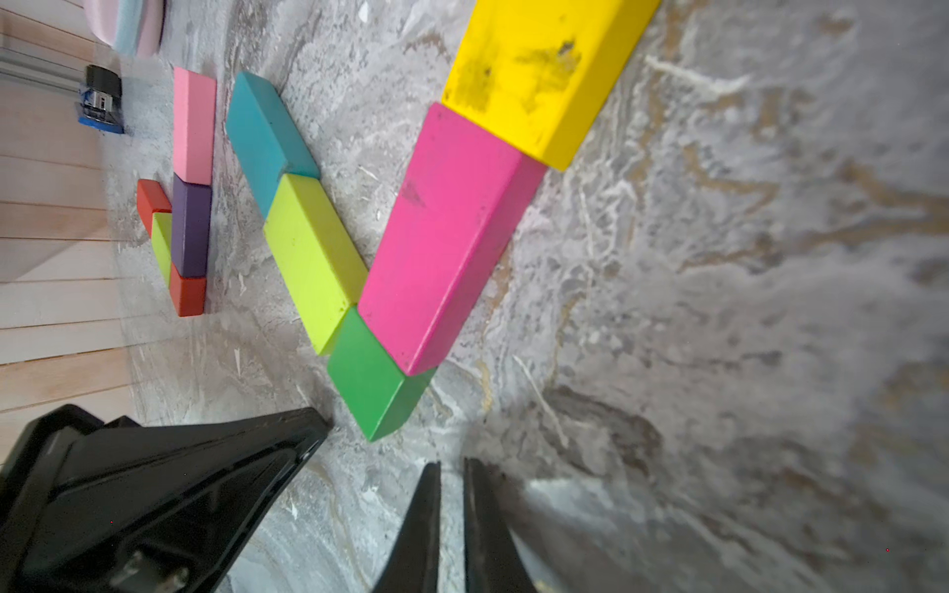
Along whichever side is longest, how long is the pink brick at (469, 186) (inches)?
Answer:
approx. 2.4 in
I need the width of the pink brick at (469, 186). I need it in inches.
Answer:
approx. 1.2 in
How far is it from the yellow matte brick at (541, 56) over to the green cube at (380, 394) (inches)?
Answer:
approx. 3.5 in
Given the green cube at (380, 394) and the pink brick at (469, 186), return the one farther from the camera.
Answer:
the green cube
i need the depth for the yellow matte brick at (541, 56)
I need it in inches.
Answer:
approx. 2.4 in
